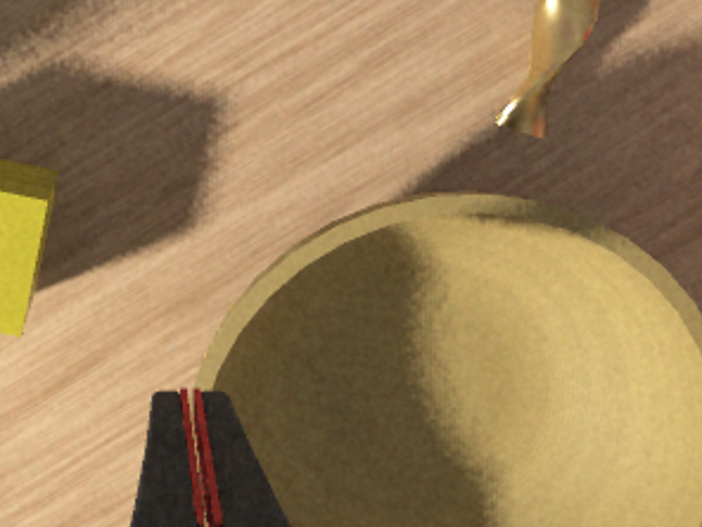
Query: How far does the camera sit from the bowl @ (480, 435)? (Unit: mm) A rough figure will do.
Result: Around 214 mm
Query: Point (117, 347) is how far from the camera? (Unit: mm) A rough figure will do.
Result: Around 200 mm
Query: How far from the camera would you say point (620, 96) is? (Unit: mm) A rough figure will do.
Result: Around 201 mm
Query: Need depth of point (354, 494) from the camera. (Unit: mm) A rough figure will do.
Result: Around 213 mm
